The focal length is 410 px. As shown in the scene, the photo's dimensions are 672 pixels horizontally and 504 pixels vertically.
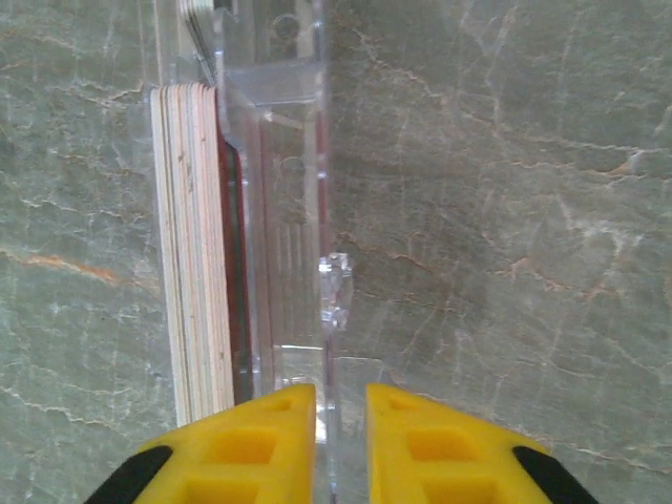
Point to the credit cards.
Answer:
(194, 253)

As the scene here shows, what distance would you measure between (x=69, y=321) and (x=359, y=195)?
169 millimetres

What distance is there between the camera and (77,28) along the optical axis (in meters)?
0.194

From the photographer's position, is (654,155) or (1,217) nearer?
(654,155)

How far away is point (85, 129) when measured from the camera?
0.200 meters

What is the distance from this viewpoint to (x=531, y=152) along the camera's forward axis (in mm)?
161

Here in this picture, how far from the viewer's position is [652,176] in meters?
0.153

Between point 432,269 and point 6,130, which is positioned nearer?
point 432,269

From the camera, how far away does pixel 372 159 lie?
17.3cm

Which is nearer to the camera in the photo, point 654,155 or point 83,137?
point 654,155

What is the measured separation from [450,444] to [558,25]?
0.516 feet

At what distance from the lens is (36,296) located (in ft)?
0.717

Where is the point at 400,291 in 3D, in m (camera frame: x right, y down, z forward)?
(0.026, 0.019, 0.178)

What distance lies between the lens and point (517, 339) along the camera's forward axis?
171 mm

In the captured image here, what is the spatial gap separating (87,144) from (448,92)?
17.2 cm

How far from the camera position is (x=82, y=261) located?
21.0cm

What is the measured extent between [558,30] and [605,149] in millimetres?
48

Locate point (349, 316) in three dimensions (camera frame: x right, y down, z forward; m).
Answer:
(0.004, 0.030, 0.184)
